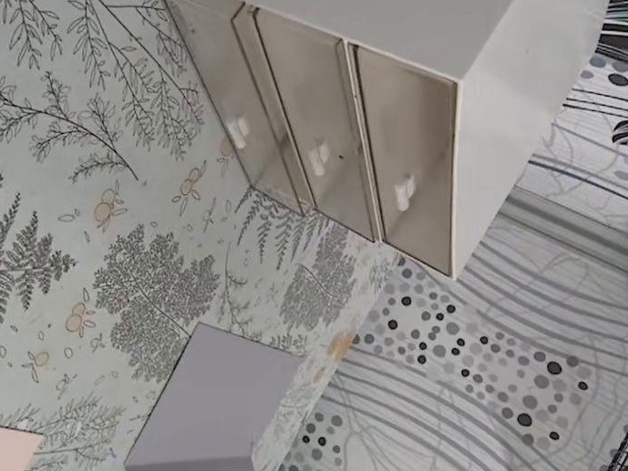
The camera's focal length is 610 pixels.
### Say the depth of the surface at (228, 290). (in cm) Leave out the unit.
45

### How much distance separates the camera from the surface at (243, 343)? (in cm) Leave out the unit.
50

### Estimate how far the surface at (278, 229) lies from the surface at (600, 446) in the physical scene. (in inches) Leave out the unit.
19

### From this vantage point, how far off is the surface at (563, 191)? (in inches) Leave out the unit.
30

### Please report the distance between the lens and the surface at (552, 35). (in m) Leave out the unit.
0.30

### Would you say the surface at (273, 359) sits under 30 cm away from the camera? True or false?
false

